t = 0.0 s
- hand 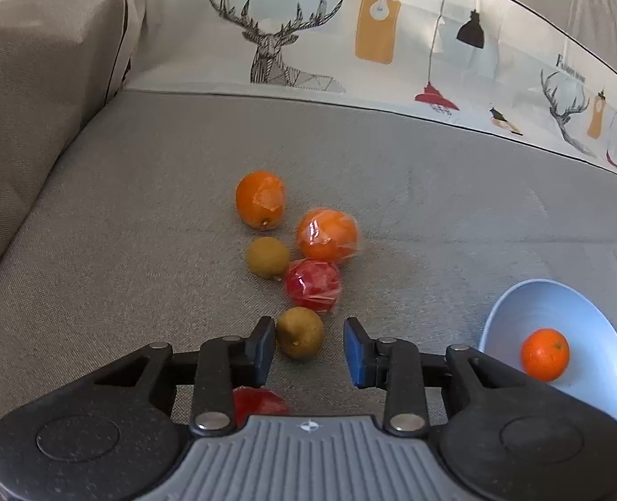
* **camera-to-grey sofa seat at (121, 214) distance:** 20.6 cm
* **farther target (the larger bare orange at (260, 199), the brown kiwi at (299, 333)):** The larger bare orange
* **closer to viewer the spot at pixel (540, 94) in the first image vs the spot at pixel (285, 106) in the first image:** The spot at pixel (285, 106) in the first image
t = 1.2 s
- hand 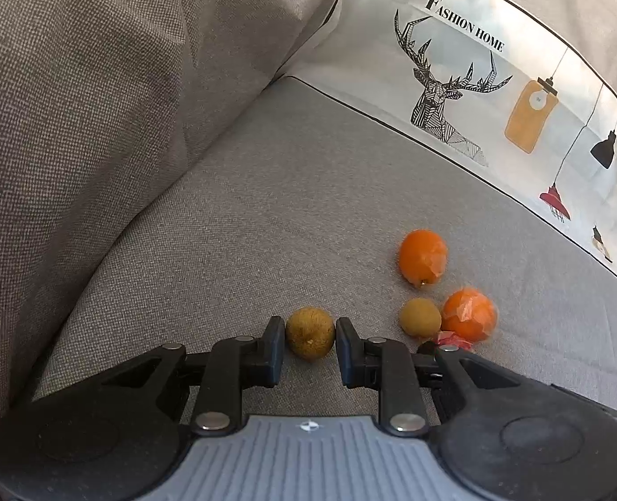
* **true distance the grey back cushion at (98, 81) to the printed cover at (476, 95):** 46.9 cm
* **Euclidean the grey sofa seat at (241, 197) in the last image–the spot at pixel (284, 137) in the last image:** 8.6 cm
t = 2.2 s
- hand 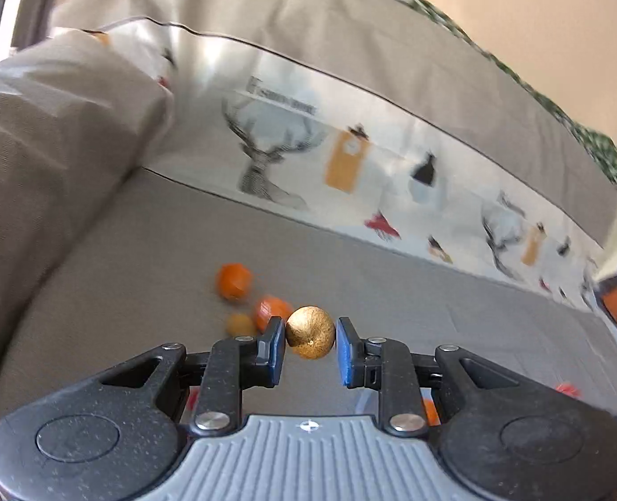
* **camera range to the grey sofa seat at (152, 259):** 32.9 cm
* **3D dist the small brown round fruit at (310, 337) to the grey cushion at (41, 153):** 23.0 cm
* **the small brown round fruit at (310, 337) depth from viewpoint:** 14.5 cm
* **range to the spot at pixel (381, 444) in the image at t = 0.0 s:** 5.4 cm
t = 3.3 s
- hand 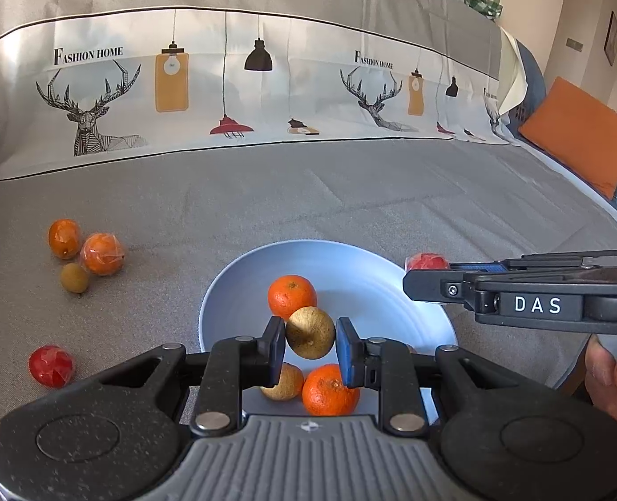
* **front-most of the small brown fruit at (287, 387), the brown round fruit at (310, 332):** The brown round fruit
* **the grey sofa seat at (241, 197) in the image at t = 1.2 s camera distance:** 21.5 cm
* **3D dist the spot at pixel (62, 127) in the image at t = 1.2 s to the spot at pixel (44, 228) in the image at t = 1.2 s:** 3.4 cm
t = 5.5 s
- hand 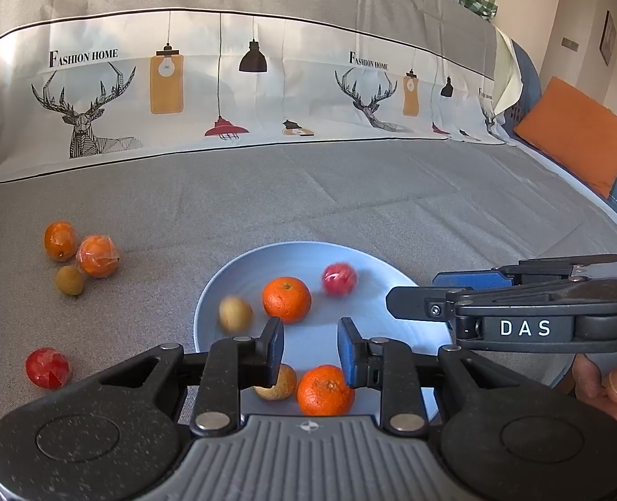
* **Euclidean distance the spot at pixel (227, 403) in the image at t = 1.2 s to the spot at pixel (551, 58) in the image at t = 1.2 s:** 55.4 cm
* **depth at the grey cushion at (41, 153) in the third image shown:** 17.8 cm
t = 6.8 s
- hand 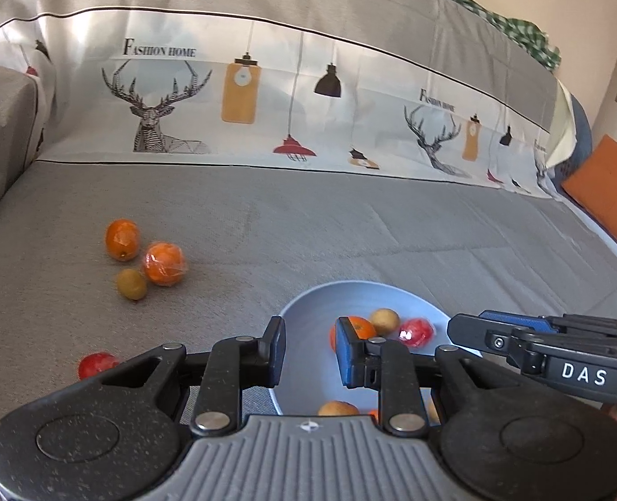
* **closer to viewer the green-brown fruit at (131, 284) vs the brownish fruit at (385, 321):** The green-brown fruit
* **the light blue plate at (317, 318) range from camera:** 27.9 cm
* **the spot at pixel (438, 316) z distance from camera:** 30.0 cm
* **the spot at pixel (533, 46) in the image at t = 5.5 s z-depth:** 119.3 cm
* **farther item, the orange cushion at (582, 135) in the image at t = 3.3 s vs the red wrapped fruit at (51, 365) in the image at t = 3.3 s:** The orange cushion
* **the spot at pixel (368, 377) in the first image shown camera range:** 10.1 cm
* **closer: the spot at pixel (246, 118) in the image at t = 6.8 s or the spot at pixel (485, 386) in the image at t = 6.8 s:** The spot at pixel (485, 386) in the image at t = 6.8 s
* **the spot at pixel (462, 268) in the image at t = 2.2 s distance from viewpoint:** 64.8 cm
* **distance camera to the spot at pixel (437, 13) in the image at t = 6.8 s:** 58.4 cm
